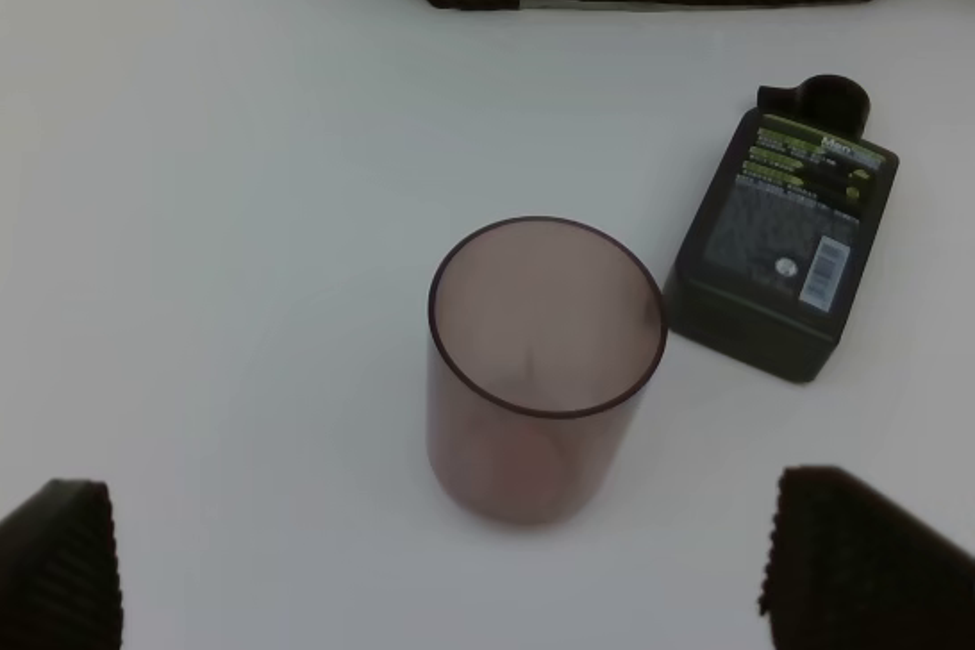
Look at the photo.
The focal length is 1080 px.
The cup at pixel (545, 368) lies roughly 25 centimetres from the fingertips.
